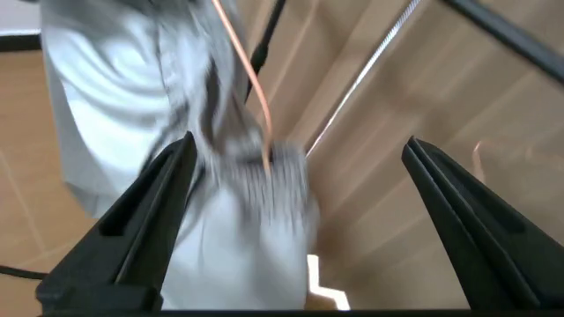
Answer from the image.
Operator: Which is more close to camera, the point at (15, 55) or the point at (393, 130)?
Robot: The point at (393, 130)
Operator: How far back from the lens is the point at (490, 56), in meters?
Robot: 0.542 metres
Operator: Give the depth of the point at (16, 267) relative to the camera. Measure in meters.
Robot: 0.885 metres
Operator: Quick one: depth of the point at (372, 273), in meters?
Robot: 1.098 metres
